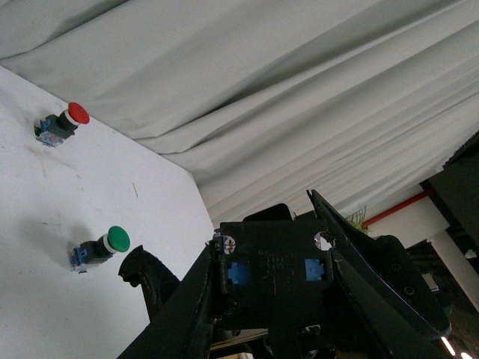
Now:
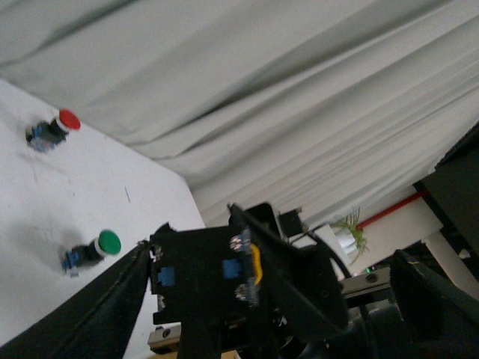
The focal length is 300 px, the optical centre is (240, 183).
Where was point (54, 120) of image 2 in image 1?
[63, 114]
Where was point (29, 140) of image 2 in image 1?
[38, 134]
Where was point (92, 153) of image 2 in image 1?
[100, 148]
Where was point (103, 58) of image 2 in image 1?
[113, 51]
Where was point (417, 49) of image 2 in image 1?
[431, 45]
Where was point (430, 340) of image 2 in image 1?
on the gripper
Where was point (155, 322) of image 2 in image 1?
moved
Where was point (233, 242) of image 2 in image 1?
moved
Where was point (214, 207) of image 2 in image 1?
[220, 204]
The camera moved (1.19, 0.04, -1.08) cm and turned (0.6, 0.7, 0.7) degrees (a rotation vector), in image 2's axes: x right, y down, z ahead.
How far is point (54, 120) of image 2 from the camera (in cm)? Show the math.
Same point in image 1: (63, 114)
Lens distortion: small
Without the rotation = (63, 114) rotated by (-0.6, -0.7, -0.7) degrees = (58, 119)
Shift in x = 58 - 54 = 4 px, too small to triangulate
Depth: about 45.4 cm
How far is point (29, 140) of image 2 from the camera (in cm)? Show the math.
Same point in image 1: (38, 134)
Lens distortion: small
Without the rotation = (38, 134) rotated by (-0.6, -0.7, -0.7) degrees = (32, 139)
Shift in x = 32 - 29 = 3 px, too small to triangulate
Depth: about 46.1 cm
